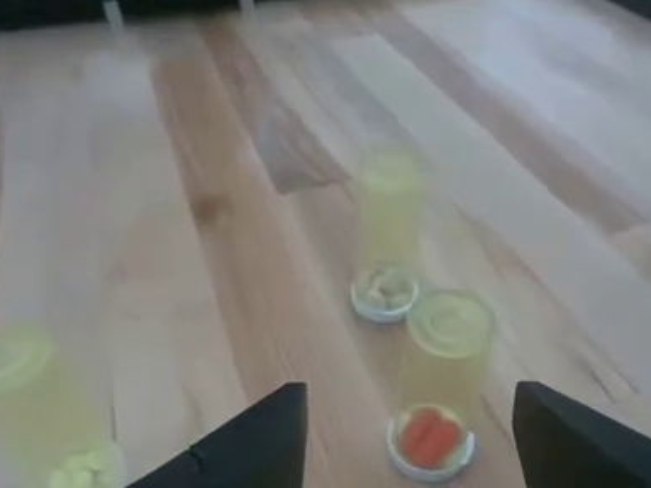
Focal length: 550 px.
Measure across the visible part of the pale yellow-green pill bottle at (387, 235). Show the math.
Physical size ≈ 2.1 cm
Opposite edges: (360, 234), (417, 238)
Size in the image = √((417 − 360)² + (238 − 234)²) = 57 px
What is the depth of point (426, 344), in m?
0.134
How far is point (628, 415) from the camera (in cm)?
19.0
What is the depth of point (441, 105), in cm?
34.4
